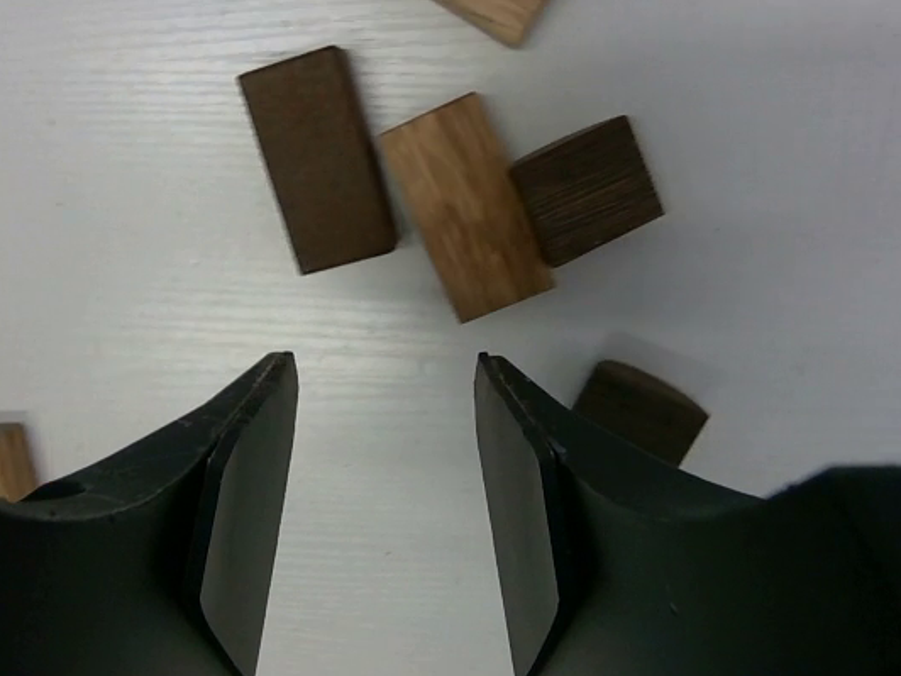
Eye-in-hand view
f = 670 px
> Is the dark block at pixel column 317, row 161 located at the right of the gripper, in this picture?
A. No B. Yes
A
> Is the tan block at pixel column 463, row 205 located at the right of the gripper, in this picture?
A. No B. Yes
B
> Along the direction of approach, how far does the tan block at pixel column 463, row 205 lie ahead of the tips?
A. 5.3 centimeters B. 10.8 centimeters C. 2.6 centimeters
A
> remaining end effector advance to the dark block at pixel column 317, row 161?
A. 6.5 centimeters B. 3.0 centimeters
A
